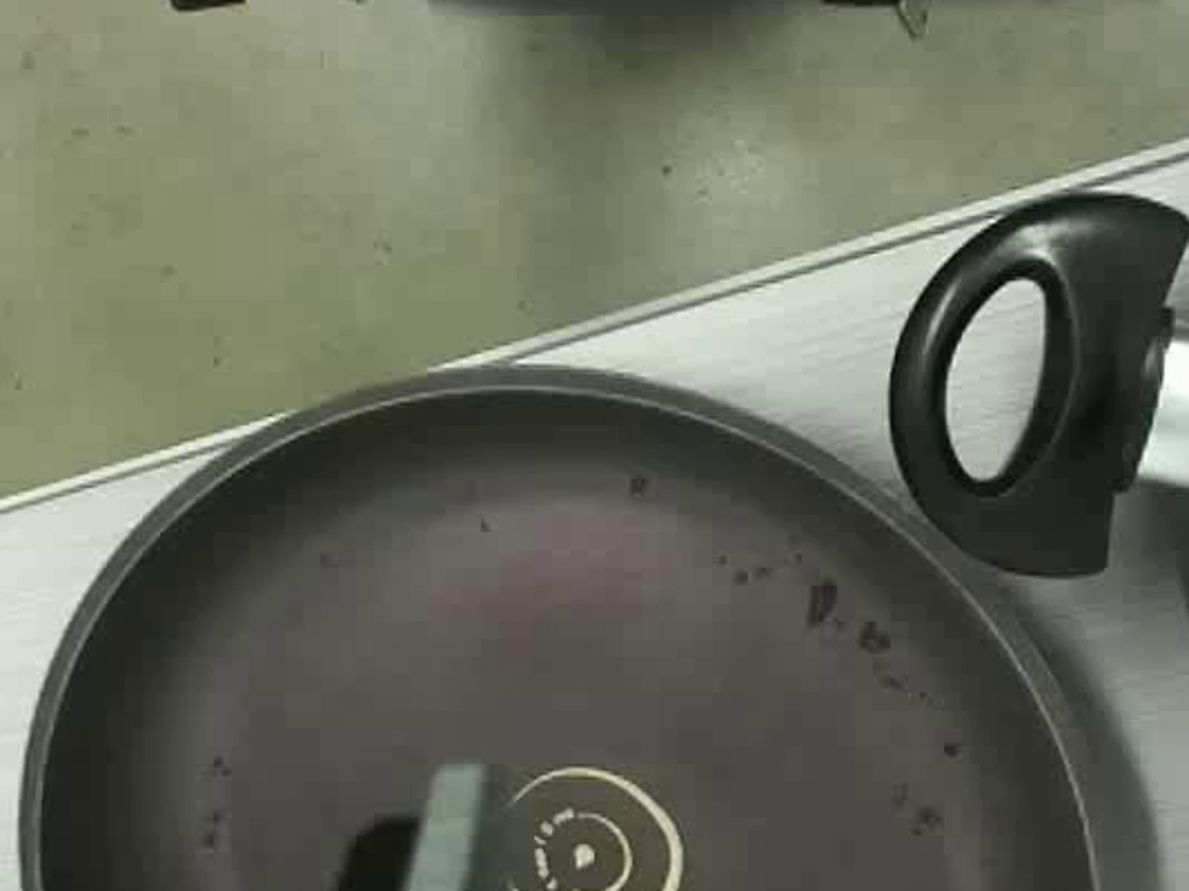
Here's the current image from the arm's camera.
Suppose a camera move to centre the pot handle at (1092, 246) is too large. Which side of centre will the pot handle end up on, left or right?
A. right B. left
B
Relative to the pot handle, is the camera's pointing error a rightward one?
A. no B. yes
A
